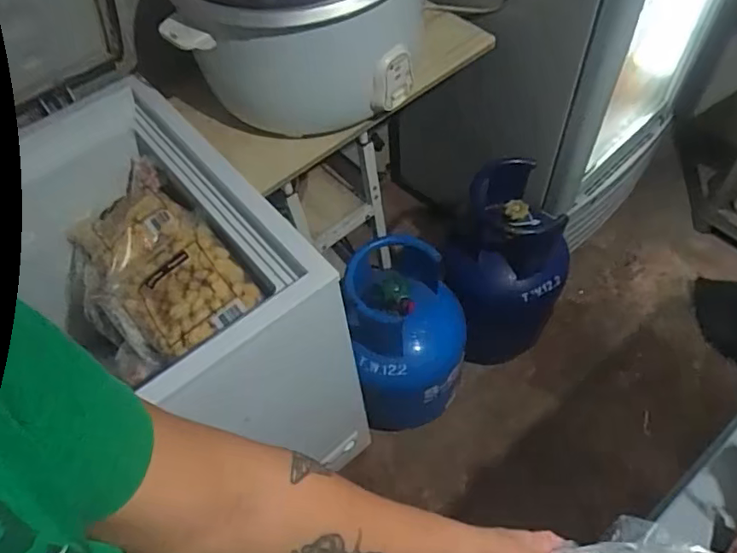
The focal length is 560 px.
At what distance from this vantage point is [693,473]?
2.146ft

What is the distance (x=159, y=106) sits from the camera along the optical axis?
40.45 inches

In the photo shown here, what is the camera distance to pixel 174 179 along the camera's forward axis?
1.033 m

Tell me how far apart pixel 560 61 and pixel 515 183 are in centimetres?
27.0

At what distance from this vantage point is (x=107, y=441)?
0.999ft

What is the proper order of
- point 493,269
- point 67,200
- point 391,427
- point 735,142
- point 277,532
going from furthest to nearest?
point 735,142 > point 391,427 > point 493,269 > point 67,200 > point 277,532

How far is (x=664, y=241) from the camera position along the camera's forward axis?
1.808 m

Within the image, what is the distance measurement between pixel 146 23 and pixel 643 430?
4.618 feet

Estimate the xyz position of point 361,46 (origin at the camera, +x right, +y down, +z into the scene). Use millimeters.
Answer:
(-11, -351, 860)

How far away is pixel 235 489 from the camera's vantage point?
0.383 m

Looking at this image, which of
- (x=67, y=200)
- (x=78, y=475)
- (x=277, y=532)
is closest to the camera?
(x=78, y=475)

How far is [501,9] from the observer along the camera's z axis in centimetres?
107.2

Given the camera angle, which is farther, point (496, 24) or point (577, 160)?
point (577, 160)

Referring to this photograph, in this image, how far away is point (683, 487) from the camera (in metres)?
0.649

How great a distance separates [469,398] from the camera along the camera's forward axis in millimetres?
1483

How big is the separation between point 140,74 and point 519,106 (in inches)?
32.83

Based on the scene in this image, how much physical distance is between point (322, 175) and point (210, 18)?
57.9 centimetres

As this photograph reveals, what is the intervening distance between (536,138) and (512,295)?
42.5 centimetres

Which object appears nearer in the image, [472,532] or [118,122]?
[472,532]

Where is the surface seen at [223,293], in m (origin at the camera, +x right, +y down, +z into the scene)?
(-0.231, 0.028, 0.894)

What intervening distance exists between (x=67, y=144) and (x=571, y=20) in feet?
3.208

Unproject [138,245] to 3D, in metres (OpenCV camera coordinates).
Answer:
(-0.403, -0.055, 0.987)
